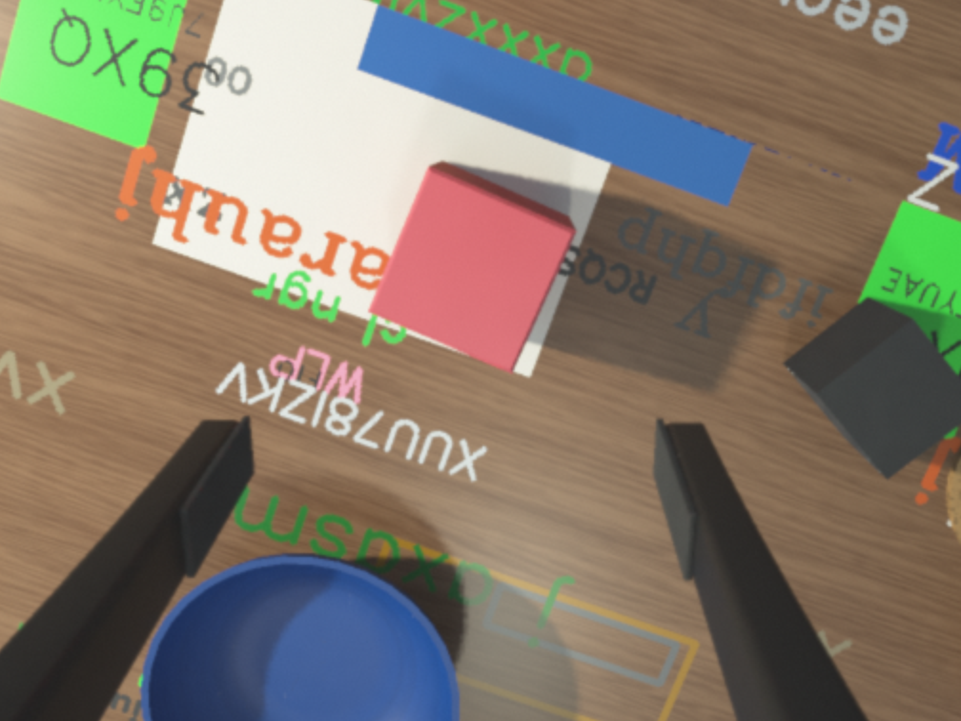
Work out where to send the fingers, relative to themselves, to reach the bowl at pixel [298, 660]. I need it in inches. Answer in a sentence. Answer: The bowl is 3.2 inches left, 7.6 inches down and 7.2 inches forward.
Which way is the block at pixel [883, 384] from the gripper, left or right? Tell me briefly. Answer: Right for the block at pixel [883, 384].
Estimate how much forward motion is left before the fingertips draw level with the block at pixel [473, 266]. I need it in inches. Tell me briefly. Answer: 6.1 inches more.
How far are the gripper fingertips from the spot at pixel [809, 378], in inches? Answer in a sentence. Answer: I'd put it at 8.6 inches.
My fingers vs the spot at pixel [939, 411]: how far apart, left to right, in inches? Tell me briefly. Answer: Roughly 6.2 inches right for the spot at pixel [939, 411].
